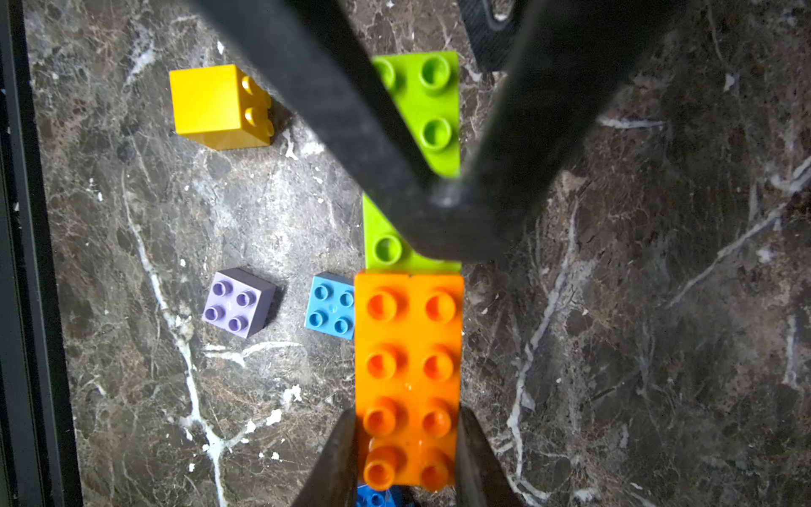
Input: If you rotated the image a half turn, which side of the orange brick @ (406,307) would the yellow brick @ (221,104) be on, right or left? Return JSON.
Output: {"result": "right"}
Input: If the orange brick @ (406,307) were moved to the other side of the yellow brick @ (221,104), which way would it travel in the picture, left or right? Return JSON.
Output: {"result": "left"}
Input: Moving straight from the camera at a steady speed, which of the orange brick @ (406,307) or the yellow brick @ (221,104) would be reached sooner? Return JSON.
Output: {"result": "the orange brick"}
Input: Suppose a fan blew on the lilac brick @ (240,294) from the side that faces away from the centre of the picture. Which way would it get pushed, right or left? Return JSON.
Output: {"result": "right"}
